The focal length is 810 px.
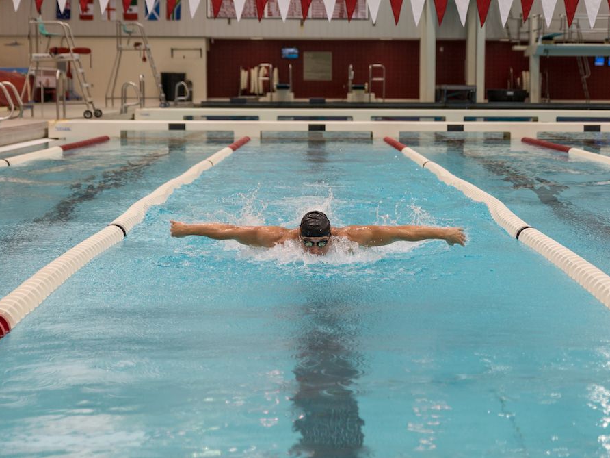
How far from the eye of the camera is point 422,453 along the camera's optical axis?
2073 mm

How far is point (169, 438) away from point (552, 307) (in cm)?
193

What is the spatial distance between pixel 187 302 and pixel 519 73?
19.7 metres

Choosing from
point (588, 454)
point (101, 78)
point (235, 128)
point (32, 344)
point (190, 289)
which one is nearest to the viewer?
point (588, 454)

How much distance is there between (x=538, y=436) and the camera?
7.06 feet

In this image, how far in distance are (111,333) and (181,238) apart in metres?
1.85

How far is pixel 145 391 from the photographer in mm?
2499

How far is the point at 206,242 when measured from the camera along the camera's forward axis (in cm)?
473

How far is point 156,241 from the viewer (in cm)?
488

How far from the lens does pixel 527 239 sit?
4.76 metres

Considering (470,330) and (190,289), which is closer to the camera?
(470,330)

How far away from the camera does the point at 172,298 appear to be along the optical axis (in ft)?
11.9

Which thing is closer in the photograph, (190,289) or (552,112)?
(190,289)

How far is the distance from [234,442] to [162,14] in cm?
1984

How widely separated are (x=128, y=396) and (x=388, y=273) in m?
1.87

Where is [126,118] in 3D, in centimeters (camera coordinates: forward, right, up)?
(1464, -321, 200)

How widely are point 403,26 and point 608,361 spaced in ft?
62.5

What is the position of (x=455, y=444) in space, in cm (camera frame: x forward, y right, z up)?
(212, 39, -57)

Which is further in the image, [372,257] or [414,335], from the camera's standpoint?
[372,257]

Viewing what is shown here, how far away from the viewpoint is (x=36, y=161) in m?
9.21

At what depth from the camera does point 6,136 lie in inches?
405

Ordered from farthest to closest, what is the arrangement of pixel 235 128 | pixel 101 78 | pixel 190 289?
pixel 101 78 > pixel 235 128 > pixel 190 289

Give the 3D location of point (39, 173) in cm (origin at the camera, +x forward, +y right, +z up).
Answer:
(817, -267, 56)
